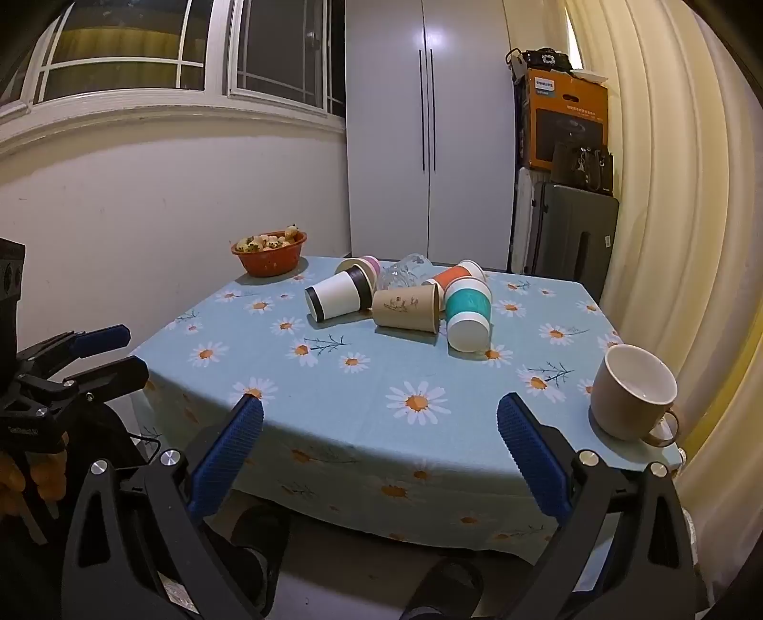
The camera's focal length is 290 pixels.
How wide is the black-banded paper cup at (x=348, y=291) where the fingers would close on it (cm)? A rough figure will do.
6 centimetres
What is the depth value of the black-banded paper cup at (x=348, y=291) (cm)? A rough figure will do.
Depth: 44 centimetres.
How far apart are the black-banded paper cup at (x=348, y=291) and the teal-banded cup at (x=467, y=295) in real space, point to point (cm)? A rough figure will do.
Looks like 17 centimetres.
How far from the camera would you say the teal-banded cup at (x=467, y=295) is (cm)? A rough figure will do.
About 38 centimetres from the camera.
how big is the black-banded paper cup at (x=348, y=291) lengthwise
Give it in cm. A rough figure will do.
Roughly 10 centimetres at its longest.
